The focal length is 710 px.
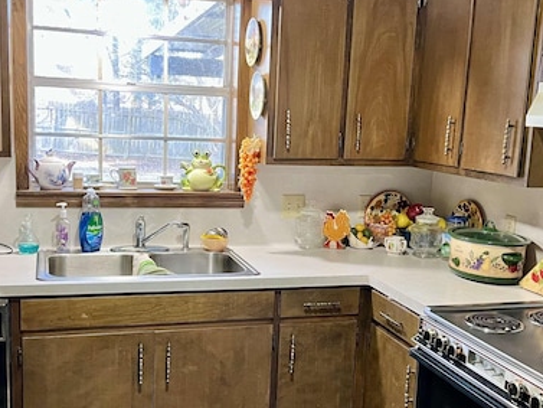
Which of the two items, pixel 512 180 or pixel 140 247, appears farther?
pixel 140 247

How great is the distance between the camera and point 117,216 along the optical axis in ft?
10.4

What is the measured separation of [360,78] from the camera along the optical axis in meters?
3.15

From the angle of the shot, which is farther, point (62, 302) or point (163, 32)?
point (163, 32)

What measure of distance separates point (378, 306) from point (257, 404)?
24.7 inches

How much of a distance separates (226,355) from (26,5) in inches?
66.3

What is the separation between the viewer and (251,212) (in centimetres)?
337

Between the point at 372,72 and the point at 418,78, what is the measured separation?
0.73 ft

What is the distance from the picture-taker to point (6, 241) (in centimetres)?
305

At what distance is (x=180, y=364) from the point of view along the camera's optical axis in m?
2.69

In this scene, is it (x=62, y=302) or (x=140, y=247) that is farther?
(x=140, y=247)

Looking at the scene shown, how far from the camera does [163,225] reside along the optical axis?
128 inches

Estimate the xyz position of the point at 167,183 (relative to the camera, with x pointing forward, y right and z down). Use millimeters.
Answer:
(3301, -482, -92)

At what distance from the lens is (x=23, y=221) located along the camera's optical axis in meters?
3.04

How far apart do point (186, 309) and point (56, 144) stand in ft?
3.48

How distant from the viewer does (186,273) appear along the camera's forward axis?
10.5 feet

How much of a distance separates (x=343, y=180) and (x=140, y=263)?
1116 mm

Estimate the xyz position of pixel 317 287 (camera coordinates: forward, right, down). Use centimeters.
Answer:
(281, 18, 33)

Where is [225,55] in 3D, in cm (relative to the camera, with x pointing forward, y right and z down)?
(337, -22, -69)

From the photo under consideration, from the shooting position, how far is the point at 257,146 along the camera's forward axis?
3193mm

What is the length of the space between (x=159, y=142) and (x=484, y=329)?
5.79 ft
